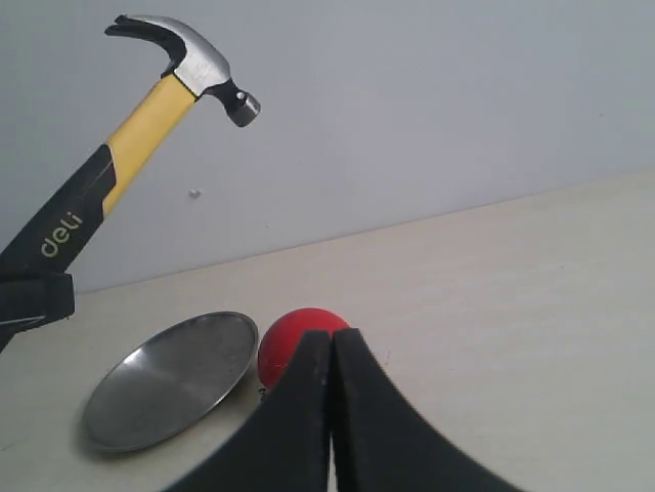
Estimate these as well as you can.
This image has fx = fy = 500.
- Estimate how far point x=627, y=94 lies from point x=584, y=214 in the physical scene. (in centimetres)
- Roughly 13.8 cm.
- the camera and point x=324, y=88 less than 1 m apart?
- Yes.
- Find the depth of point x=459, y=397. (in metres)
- Roughly 0.399 m.
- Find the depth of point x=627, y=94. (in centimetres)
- Roughly 55.6 cm.
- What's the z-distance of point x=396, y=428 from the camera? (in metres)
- Roughly 0.076 m.
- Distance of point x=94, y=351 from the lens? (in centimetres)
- Roughly 69.8 cm.
